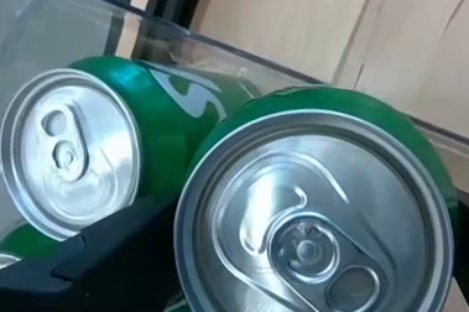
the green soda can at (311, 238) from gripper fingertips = 2.6 centimetres
